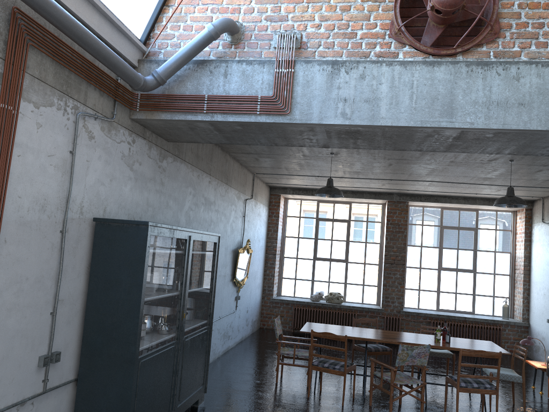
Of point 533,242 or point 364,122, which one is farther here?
point 533,242

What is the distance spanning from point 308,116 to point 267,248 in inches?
341

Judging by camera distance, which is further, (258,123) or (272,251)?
(272,251)

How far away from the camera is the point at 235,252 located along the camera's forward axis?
994 cm

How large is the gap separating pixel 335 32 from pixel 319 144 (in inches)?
50.7

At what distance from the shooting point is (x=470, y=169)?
8.84 m

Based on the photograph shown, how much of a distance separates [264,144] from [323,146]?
0.74 metres

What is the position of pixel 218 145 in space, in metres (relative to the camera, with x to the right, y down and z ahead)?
(-0.99, -1.06, 8.38)

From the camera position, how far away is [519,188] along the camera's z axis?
34.3 feet

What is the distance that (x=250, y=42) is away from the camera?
5.14m

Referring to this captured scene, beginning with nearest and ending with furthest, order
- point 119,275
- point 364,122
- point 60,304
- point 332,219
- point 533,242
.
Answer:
point 60,304, point 119,275, point 364,122, point 533,242, point 332,219

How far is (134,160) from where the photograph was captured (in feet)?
17.6

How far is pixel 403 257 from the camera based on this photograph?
12.6 meters

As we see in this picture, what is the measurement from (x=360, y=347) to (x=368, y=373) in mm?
609

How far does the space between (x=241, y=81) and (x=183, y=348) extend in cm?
313

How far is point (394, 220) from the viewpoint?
41.7ft

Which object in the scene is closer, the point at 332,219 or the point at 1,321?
the point at 1,321

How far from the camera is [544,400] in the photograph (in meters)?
7.89

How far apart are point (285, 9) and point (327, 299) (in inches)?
363

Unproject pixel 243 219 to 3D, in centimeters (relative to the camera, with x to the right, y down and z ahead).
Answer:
(-68, 30, 1050)

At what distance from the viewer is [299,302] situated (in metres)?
12.8

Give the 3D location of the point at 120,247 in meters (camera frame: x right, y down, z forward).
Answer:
(-1.44, 0.39, 4.46)

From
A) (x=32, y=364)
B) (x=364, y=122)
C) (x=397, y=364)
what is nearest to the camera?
(x=32, y=364)
